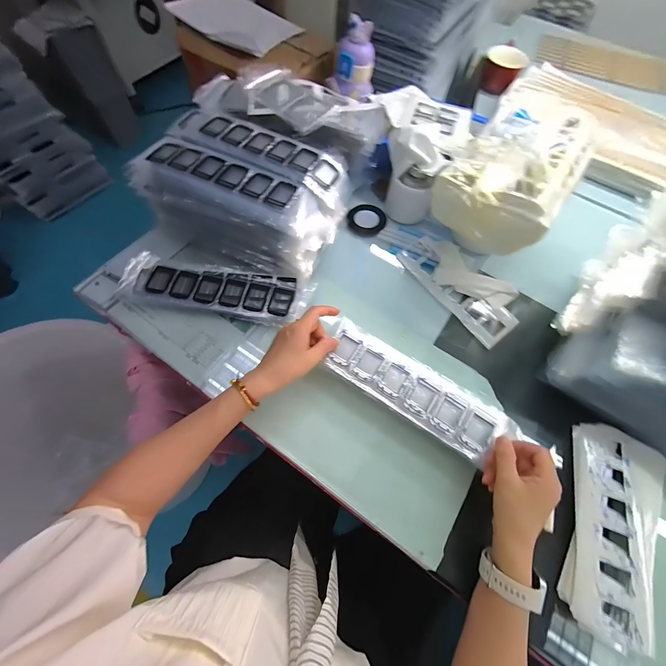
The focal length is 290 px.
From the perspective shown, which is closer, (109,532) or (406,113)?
(109,532)

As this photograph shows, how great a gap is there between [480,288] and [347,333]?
0.855 ft

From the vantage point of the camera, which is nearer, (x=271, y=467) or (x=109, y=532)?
(x=109, y=532)

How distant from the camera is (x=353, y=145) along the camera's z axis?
54.4 centimetres

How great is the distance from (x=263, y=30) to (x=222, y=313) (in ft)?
2.735

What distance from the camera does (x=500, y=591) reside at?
0.308 meters

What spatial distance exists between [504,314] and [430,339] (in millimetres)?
147

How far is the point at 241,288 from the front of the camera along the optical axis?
0.486m

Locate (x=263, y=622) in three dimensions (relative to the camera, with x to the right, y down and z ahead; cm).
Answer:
(-5.8, 24.1, 24.4)

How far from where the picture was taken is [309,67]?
2.403 feet

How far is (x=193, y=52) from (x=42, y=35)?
1.462m

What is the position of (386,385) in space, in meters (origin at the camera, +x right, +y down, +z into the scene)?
(0.074, 0.072, 0.404)

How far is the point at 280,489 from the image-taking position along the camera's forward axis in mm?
545

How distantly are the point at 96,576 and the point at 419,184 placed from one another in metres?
0.645

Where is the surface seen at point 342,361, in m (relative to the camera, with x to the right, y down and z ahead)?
(0.014, 0.041, 0.414)

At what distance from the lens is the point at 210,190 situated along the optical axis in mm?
429

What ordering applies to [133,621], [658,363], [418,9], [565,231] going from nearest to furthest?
[133,621] → [658,363] → [565,231] → [418,9]

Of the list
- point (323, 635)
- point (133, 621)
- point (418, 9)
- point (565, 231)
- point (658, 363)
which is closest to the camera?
point (133, 621)

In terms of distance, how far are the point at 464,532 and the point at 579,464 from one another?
18.4 cm

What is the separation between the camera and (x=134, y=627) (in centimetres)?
20.7

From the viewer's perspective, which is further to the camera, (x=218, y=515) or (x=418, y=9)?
(x=418, y=9)

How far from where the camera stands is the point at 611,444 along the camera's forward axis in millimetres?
413

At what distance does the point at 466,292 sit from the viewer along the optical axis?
1.701ft
